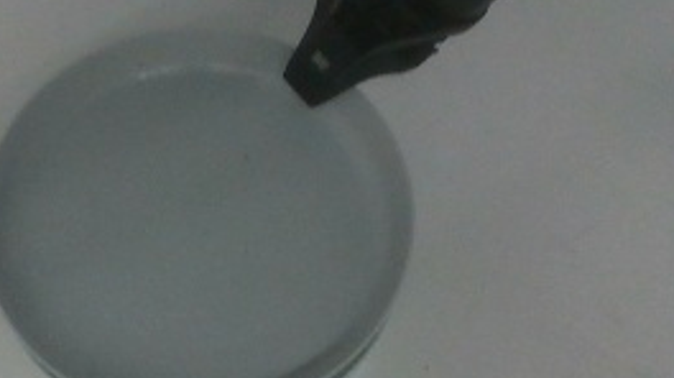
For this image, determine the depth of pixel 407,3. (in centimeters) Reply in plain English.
The distance between the lens and pixel 407,3 is 45.2cm.
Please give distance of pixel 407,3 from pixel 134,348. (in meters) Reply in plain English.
Between pixel 407,3 and pixel 134,348, the distance is 0.202m.
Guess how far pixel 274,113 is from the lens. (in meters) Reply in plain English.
Pixel 274,113 has a depth from the camera of 0.635m.
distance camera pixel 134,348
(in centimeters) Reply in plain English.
The estimated depth of pixel 134,348 from the camera is 52.7cm.
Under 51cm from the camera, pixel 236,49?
no
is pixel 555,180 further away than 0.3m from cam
yes
